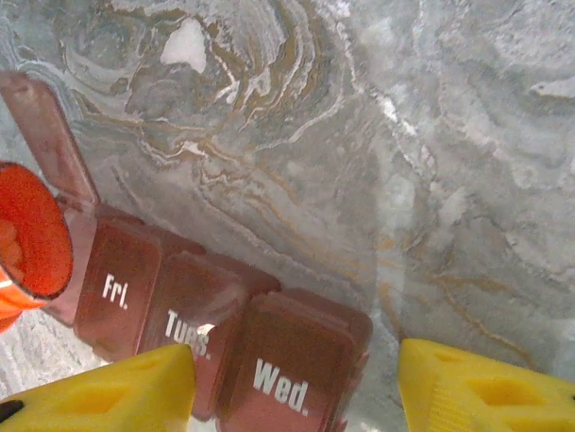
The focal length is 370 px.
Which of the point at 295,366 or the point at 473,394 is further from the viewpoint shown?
the point at 295,366

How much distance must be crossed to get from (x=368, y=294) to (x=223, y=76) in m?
0.085

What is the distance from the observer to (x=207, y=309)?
4.05 inches

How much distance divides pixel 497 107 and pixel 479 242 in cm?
3.3

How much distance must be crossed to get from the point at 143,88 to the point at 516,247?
0.134m

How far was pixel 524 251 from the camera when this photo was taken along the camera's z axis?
0.085m

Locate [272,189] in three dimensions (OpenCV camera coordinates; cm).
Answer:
(-0.5, -0.8, 11.4)

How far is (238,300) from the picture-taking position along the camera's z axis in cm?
10.0

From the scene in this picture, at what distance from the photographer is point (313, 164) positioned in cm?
10.9

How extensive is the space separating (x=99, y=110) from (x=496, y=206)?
0.146 metres

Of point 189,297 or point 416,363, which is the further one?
point 189,297

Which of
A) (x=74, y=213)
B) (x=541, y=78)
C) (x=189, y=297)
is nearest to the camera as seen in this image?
(x=541, y=78)

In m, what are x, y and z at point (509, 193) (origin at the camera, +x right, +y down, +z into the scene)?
(0.053, -0.005, 0.087)

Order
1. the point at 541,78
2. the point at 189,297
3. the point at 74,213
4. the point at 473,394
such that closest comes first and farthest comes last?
the point at 473,394, the point at 541,78, the point at 189,297, the point at 74,213

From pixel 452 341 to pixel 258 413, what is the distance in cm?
5.3

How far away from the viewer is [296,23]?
114 mm

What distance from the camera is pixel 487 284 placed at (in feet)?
0.289

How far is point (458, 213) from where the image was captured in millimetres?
92

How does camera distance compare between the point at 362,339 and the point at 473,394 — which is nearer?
the point at 473,394

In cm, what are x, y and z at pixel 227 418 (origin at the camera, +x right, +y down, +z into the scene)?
(-1.7, 5.5, 10.0)

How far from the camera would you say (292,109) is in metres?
0.113

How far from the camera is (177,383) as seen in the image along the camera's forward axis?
8.2cm

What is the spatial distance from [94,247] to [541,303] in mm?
128
